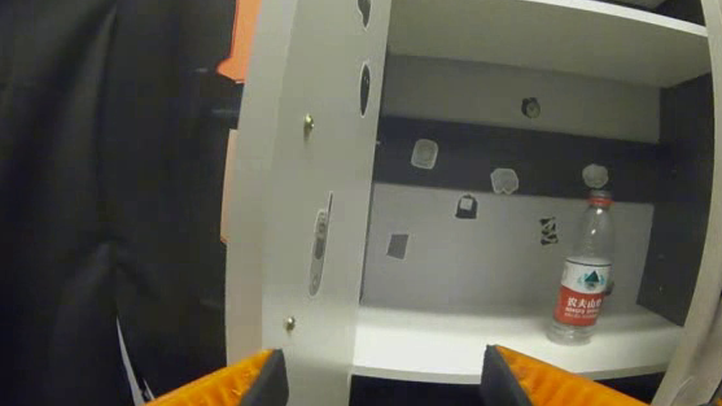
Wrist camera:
The z-distance from the camera to the spot at (217, 226) is 85.9 cm.
The distance between the camera and the spot at (475, 349) comes out to 46.1 cm.
The spot at (704, 182) has a depth from the camera of 45.1 cm.
Taking depth into account, the spot at (532, 250) and the spot at (217, 226) are 63.0 cm apart.
Along the camera's viewing axis, the spot at (497, 69) is 61.5 cm out.
Looking through the camera, the spot at (532, 250) is about 63.0 cm away.
